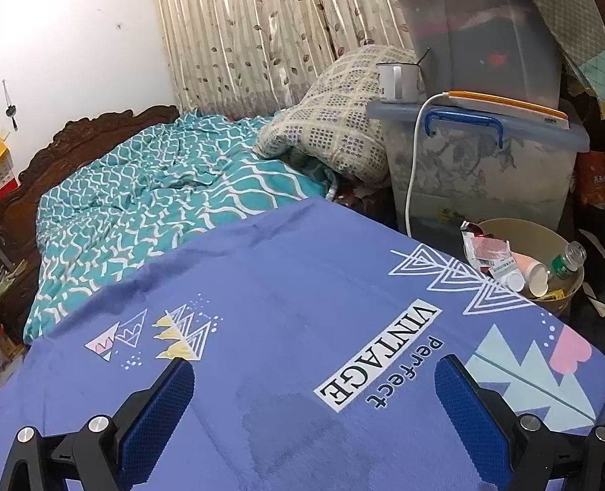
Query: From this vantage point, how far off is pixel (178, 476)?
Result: 209 mm
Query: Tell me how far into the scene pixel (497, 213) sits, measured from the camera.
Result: 514 mm
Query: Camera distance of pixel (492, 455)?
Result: 55 mm
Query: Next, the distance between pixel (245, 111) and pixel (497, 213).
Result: 1669 mm
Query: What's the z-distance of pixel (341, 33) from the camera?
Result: 1108 mm
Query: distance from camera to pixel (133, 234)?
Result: 846 mm
